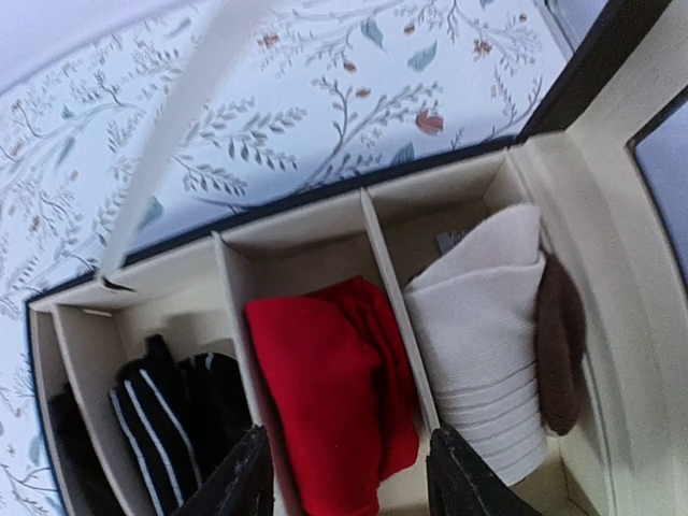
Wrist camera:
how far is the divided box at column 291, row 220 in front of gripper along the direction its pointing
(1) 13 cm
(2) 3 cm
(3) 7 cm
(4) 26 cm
3
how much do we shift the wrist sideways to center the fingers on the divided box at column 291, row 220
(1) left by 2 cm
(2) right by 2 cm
1
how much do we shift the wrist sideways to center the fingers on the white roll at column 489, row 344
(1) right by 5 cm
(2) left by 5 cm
1
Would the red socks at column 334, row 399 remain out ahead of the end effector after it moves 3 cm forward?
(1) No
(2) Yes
1
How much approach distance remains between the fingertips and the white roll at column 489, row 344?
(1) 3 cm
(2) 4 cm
1
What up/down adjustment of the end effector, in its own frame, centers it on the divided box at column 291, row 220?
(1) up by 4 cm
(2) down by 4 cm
1
